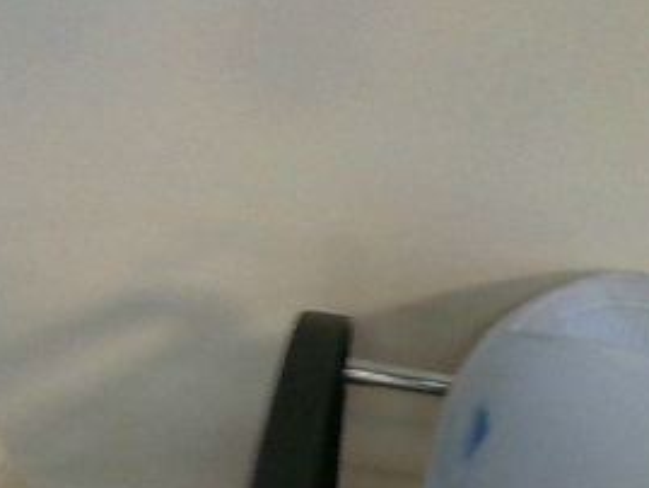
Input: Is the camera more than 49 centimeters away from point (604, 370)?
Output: nope
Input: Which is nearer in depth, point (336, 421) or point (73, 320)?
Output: point (336, 421)
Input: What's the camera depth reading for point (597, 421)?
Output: 28.1 centimeters
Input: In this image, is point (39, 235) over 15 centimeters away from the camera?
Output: yep
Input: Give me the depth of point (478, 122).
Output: 29.1 centimeters
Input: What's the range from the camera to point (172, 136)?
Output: 31.8 centimeters
